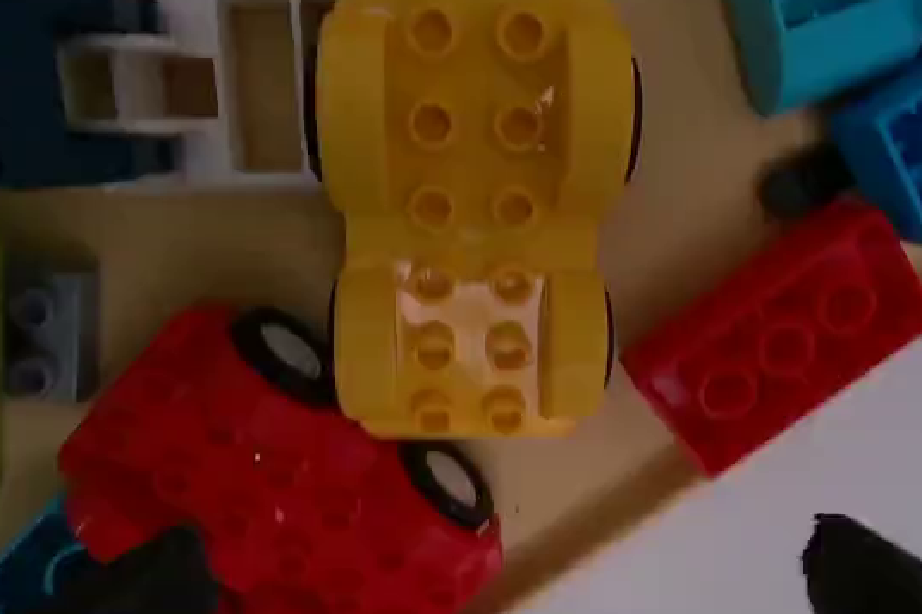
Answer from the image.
Question: From the image, estimate how long the plain red brick really is. Give it in mm. Number only.
Answer: 65

Question: gripper aperture needed for the plain red brick, in mm? Number only.
Answer: 38

Question: For this image, determine the depth of the red wheeled block. Give it in mm. Number only.
Answer: 147

